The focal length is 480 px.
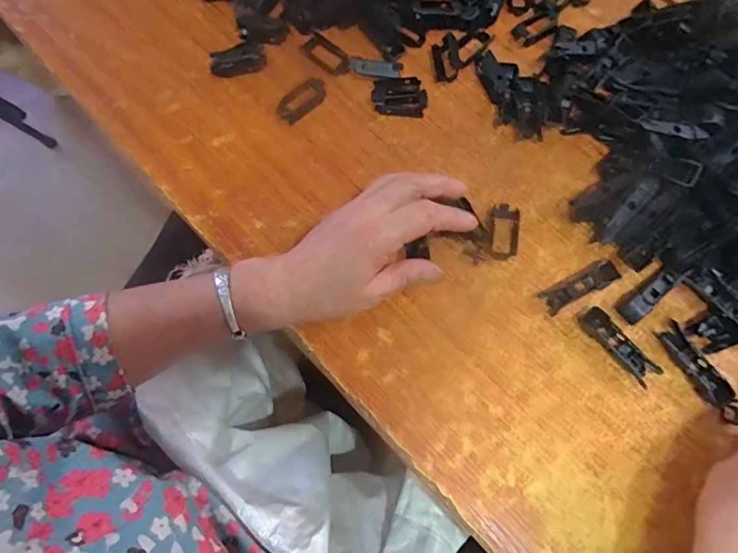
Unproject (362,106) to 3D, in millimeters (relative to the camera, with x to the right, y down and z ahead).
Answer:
(-7, -160, 455)

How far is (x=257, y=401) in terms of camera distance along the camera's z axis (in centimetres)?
49.8

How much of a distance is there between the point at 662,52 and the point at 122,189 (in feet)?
4.13

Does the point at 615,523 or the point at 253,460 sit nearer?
the point at 615,523

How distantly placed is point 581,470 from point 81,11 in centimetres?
62.5

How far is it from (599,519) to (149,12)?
0.60 metres

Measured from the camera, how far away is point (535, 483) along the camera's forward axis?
0.35m

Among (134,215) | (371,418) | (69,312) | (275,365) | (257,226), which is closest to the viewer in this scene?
(69,312)

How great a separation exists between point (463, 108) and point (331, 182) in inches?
5.79

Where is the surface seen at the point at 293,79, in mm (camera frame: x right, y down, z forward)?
(-75, -193, 470)

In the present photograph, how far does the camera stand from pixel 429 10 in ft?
1.54

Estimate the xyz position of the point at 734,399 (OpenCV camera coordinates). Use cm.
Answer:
(27.5, 9.3, 36.7)

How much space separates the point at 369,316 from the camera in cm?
38.4

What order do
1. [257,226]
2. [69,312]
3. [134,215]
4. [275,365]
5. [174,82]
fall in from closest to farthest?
[69,312] < [257,226] < [174,82] < [275,365] < [134,215]

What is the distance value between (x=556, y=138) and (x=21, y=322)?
44.6 centimetres

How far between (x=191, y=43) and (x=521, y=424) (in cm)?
46.5

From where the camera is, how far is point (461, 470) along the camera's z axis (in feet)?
1.14

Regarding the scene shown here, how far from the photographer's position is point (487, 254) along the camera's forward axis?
0.41m

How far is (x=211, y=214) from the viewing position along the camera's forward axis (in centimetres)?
41.2

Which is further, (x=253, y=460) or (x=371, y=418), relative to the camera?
(x=253, y=460)

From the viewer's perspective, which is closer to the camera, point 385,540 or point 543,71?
point 385,540

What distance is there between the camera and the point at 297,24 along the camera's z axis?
472 millimetres

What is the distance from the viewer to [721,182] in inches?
15.38
